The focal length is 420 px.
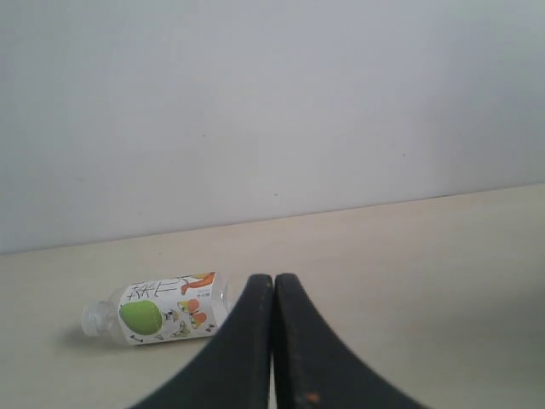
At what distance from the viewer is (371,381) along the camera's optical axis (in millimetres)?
68

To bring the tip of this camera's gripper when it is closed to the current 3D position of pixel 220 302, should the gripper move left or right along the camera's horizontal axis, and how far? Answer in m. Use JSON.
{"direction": "left", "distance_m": 0.056}

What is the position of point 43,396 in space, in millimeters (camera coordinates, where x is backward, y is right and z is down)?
(-458, -247, 225)

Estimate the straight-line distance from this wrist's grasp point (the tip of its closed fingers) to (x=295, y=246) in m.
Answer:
0.508

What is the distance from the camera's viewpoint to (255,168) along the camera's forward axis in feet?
2.206

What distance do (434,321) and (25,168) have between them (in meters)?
0.653

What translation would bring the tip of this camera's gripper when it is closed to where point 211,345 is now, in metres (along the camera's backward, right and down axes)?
(0.040, -0.011, -0.002)

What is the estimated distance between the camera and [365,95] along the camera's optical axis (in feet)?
1.978

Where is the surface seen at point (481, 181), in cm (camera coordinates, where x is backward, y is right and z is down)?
(-66.0, 32.8, -1.0)

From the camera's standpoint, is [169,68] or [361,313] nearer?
[361,313]

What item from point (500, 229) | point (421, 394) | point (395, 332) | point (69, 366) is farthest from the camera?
point (500, 229)

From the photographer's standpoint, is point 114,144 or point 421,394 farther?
point 114,144

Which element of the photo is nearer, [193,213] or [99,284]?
[99,284]

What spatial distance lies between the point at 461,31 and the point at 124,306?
1.772ft

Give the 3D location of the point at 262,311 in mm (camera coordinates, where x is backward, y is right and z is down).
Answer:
(-93, -2, 27)

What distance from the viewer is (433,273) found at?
51.2 centimetres

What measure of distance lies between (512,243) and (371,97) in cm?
26.5

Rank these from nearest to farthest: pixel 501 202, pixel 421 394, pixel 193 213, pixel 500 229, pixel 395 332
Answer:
pixel 421 394, pixel 395 332, pixel 500 229, pixel 501 202, pixel 193 213

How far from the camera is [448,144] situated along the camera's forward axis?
0.633 meters

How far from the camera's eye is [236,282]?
0.573 m

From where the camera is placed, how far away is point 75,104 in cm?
63.8

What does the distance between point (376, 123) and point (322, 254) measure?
21.0cm

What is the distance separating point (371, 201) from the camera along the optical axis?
689mm

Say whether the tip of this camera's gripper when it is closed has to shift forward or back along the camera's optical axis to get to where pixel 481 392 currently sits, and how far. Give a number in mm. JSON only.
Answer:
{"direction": "forward", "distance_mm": 244}

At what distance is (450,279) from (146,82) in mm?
486

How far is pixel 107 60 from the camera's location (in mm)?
602

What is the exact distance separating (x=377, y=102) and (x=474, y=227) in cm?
21.9
